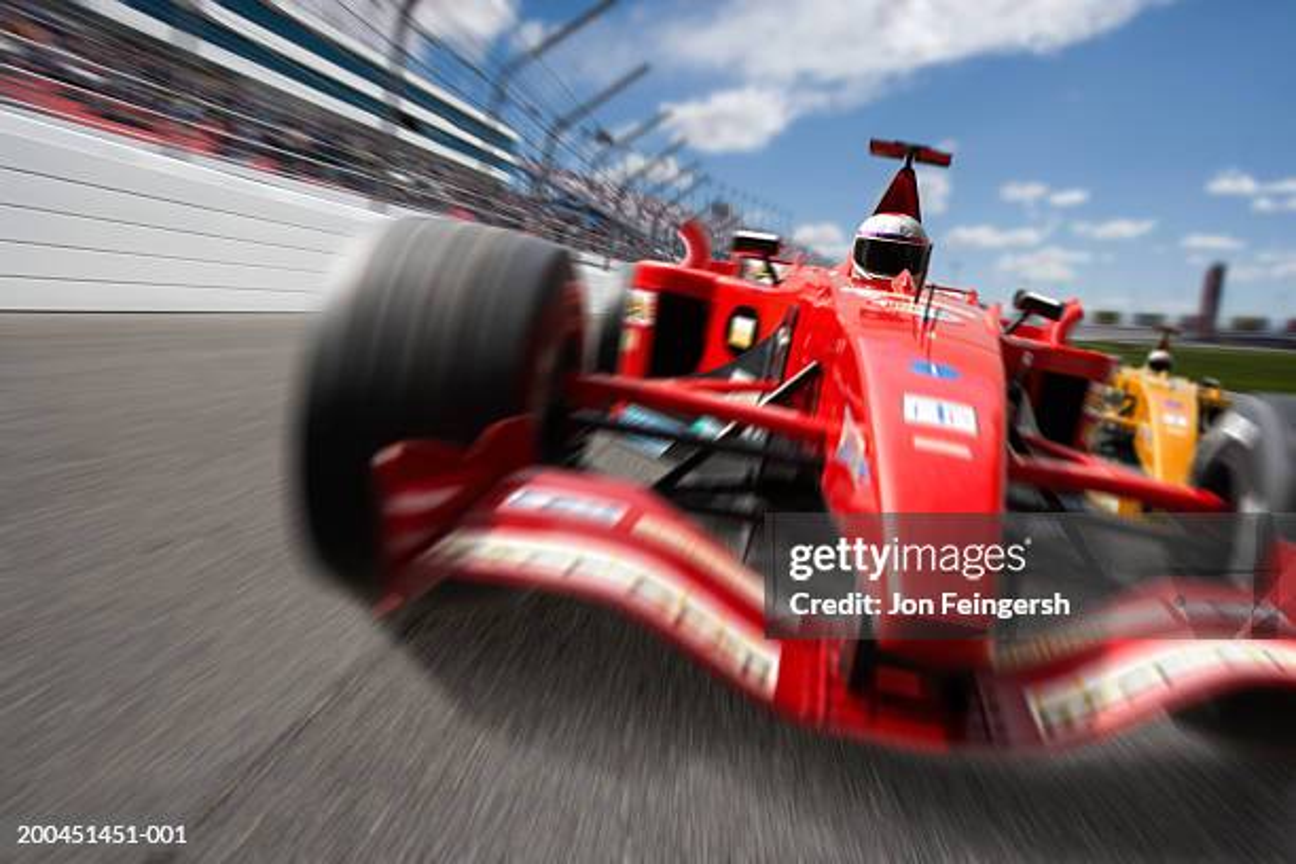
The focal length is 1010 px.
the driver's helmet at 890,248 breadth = 0.9ft
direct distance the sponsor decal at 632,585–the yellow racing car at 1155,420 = 11.7ft
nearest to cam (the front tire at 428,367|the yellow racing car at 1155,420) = the front tire
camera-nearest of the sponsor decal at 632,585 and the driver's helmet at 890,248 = the sponsor decal
